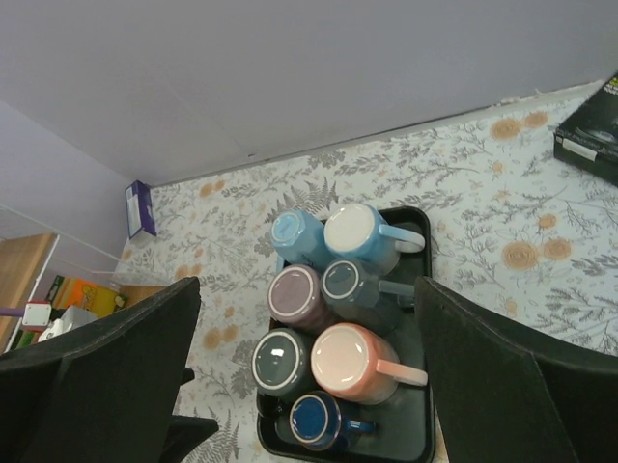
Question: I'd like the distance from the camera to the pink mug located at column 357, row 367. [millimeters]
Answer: 415 millimeters

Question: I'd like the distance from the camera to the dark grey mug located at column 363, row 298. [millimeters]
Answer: 438 millimeters

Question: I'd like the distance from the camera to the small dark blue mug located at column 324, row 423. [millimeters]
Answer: 415 millimeters

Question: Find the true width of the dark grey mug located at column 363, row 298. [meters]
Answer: 0.069 meters

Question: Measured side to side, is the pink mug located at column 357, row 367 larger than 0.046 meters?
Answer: yes

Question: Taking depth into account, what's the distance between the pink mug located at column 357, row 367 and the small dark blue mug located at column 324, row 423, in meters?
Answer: 0.073 meters

